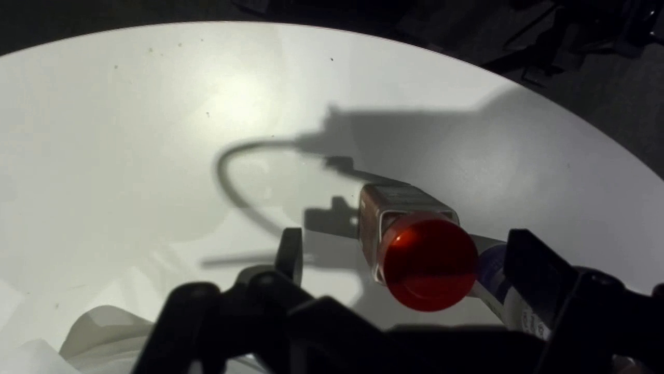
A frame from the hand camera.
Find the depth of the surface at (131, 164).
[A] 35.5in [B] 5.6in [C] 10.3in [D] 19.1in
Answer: C
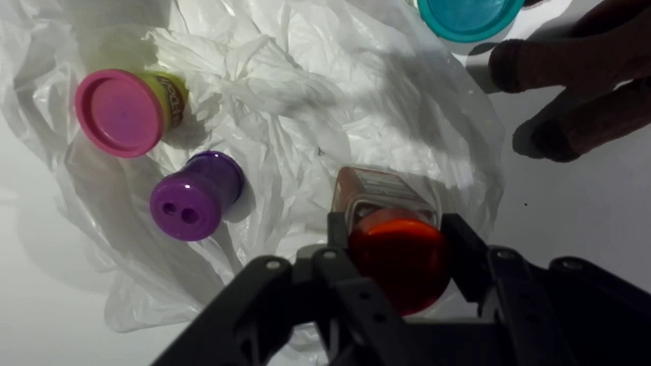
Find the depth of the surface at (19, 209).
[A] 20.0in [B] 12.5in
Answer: B
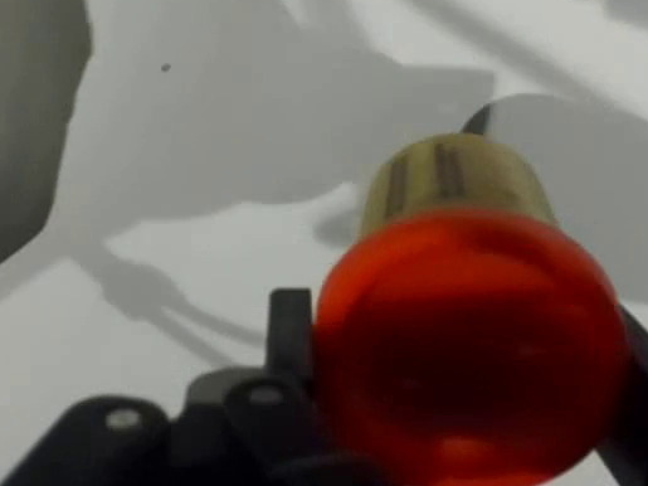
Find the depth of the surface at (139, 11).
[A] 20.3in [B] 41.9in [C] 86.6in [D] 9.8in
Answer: D
